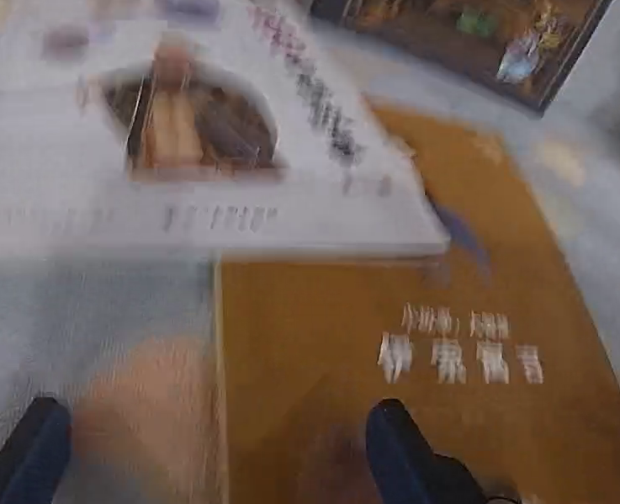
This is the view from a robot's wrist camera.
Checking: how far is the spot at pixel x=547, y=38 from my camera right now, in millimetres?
328 mm.
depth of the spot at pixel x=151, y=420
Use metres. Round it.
0.11 m.
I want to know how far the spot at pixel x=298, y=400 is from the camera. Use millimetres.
128 mm.
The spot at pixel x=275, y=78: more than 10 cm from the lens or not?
Yes.
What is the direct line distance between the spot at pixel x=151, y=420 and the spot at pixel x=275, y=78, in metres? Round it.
0.16 m.
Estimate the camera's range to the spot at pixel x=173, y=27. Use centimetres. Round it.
23 cm.
